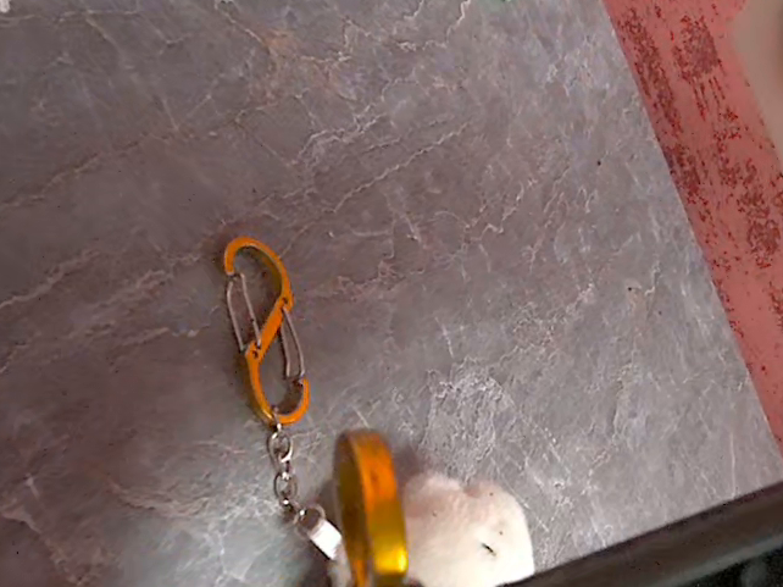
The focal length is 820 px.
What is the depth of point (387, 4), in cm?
35.5
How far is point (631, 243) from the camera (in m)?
0.499
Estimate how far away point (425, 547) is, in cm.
23.4
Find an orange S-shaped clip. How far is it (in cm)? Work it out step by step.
Pixel: (270, 330)
Opposite edges: (248, 237), (282, 427)
Size in the image = sqrt((282 - 248)^2 + (427 - 237)^2) = 193 px
True size ≈ 5.6 cm
Depth = focal length * true size / size in the image = 820 * 5.6 / 193 = 23.8 cm
